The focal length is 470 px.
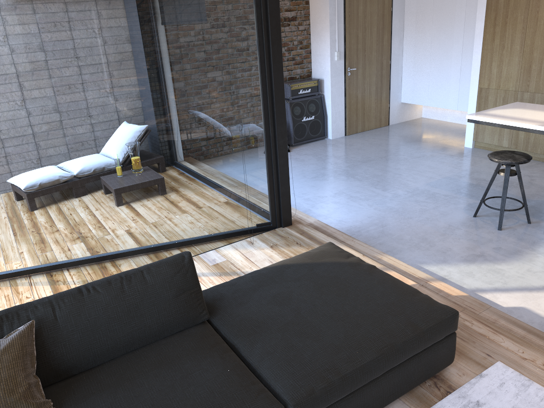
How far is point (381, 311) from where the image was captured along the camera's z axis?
2.26m

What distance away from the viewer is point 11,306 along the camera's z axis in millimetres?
3299

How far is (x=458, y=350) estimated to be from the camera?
2523 mm

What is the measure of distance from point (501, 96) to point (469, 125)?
0.61 metres

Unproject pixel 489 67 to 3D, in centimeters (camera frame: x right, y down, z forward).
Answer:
(279, -184, 604)

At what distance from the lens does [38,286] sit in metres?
3.53

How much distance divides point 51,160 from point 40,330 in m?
1.85

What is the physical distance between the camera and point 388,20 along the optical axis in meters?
7.44

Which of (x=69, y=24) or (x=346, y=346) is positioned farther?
(x=69, y=24)

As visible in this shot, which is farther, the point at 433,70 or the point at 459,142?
the point at 433,70

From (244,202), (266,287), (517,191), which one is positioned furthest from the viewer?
(517,191)

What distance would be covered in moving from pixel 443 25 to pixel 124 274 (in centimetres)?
663

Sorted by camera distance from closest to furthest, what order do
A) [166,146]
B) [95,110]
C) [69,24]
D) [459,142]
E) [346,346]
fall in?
1. [346,346]
2. [69,24]
3. [95,110]
4. [166,146]
5. [459,142]

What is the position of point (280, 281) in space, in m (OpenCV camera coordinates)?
(0.05, 0.38, 2.58)

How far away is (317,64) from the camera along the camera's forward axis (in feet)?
24.1

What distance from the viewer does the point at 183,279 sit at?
2.24 meters

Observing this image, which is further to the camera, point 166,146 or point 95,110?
point 166,146

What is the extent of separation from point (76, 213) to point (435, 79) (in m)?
5.96

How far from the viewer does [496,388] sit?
88.6 inches

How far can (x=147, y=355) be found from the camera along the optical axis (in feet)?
6.87

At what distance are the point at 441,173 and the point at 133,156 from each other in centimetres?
377

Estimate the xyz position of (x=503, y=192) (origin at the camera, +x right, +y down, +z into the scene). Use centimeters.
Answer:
(205, -17, 417)

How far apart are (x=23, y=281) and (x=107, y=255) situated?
2.08 feet
